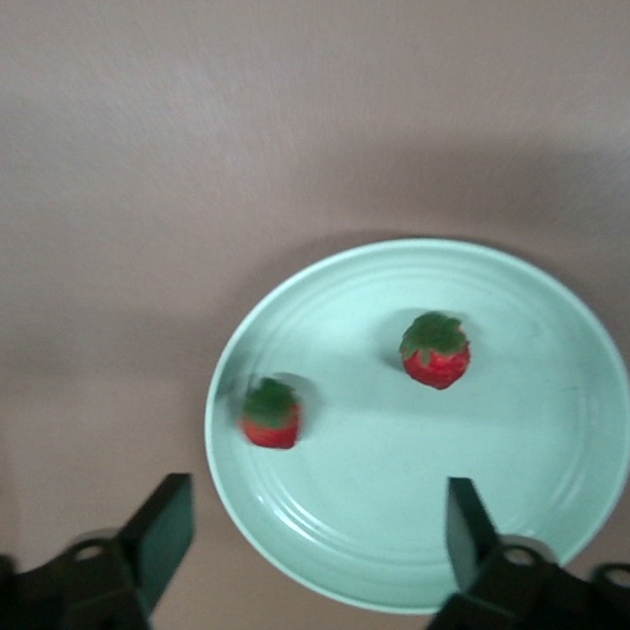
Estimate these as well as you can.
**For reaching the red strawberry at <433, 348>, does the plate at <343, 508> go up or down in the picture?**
up

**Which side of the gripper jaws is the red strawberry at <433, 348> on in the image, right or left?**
right

